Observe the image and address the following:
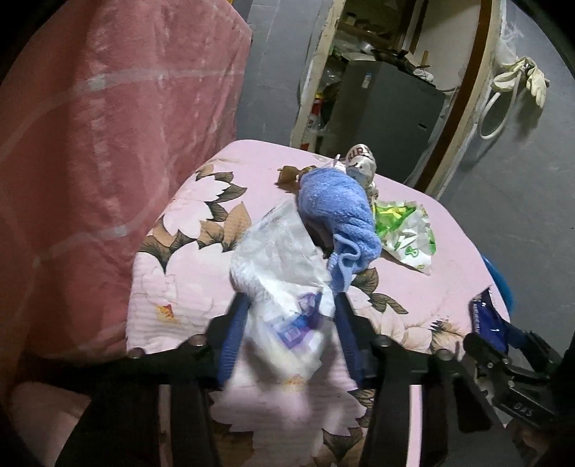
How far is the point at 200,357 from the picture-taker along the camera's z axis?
0.067 meters

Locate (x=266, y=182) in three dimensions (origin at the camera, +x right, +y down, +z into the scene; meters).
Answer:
(-0.026, -0.069, 0.250)

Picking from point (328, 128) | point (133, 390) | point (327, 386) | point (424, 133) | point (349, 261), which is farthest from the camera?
point (328, 128)

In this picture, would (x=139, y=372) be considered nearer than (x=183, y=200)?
Yes

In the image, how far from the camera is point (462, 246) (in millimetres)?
277

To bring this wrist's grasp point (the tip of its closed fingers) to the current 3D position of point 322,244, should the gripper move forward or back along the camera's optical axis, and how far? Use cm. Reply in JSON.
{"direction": "forward", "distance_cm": 6.1}

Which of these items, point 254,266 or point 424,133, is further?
point 424,133

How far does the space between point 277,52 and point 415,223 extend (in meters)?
0.682

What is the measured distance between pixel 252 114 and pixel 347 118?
29.74 inches

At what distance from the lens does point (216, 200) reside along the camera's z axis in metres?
0.200

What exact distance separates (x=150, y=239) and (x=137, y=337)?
74 millimetres

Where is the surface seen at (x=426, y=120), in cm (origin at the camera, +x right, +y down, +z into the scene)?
(81.8, -72.5, 97.4)

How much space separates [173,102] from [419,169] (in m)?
1.354

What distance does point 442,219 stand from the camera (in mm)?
328

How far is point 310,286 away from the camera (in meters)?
0.124

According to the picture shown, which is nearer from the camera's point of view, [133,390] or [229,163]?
[133,390]

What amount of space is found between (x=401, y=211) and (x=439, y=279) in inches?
3.45

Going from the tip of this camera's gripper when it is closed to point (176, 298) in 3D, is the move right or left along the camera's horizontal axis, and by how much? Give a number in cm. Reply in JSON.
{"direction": "left", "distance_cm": 6.9}

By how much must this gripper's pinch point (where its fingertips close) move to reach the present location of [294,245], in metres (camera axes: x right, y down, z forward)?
(0.004, -0.033, 0.004)

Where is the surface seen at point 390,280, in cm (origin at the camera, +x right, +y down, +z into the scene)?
(9.1, 3.4, 18.0)

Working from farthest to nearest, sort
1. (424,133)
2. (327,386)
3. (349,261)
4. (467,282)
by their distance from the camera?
(424,133)
(467,282)
(349,261)
(327,386)

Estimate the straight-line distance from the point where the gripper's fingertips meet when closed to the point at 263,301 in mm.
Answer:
19

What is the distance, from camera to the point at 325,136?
1.508 m

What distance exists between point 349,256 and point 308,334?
2.50 inches

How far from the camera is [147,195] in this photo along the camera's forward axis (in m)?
0.148

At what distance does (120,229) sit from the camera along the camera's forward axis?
12.9 cm

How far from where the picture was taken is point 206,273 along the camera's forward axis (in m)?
0.138
